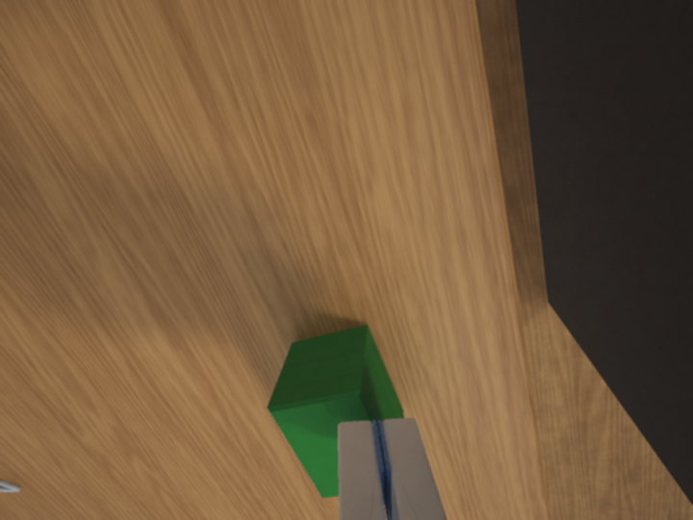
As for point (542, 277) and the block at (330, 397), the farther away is point (542, 277).
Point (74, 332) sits 18 centimetres from the camera.
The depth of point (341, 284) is 15 centimetres.
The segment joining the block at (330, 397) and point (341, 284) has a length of 5 centimetres.
